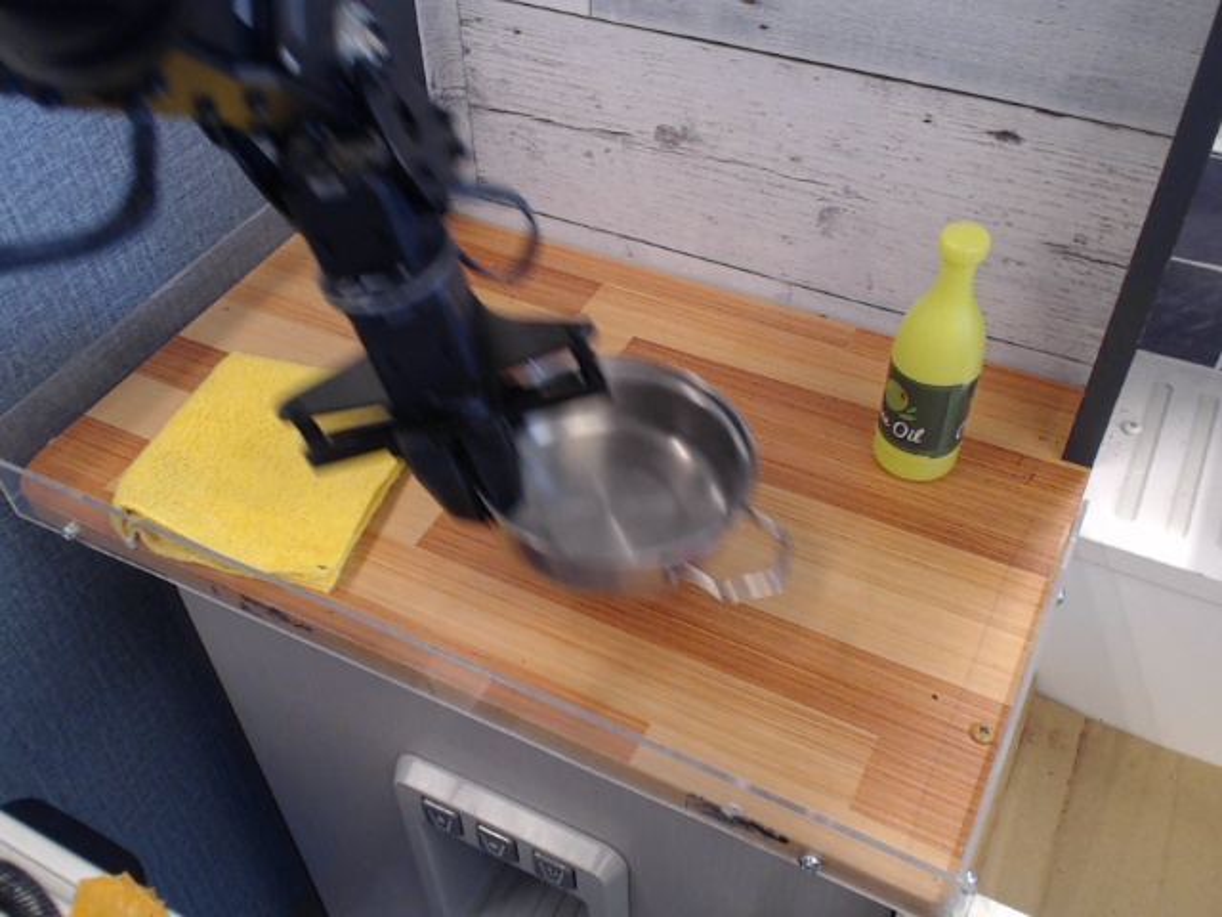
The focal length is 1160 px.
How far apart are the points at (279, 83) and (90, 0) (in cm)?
5.8
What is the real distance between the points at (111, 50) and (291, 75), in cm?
5.1
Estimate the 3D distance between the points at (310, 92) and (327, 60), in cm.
1.1
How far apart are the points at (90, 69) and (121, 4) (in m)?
0.014
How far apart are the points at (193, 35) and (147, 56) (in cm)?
2.0
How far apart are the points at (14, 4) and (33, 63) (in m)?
0.011
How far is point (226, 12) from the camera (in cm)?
23.2
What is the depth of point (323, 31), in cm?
26.0
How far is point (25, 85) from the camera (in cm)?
22.7
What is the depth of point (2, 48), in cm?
20.4
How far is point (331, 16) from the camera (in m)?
0.264
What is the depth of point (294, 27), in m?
0.248
